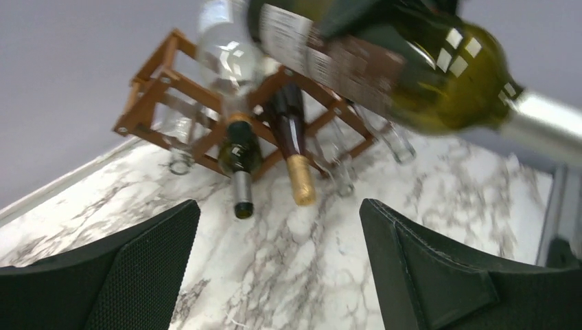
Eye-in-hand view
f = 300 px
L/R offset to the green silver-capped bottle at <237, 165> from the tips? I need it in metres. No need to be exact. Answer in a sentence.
In the left-right direction, the green silver-capped bottle at <237, 165> is displaced from the claw by 0.08 m left.
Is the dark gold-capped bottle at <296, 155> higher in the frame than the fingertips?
Yes.
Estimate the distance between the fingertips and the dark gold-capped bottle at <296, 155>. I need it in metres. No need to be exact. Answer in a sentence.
The Euclidean distance from the gripper fingertips to the dark gold-capped bottle at <296, 155> is 0.25 m.
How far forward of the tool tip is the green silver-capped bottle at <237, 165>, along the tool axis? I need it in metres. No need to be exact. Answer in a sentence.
The forward offset of the green silver-capped bottle at <237, 165> from the gripper's fingertips along the gripper's pointing direction is 0.22 m.
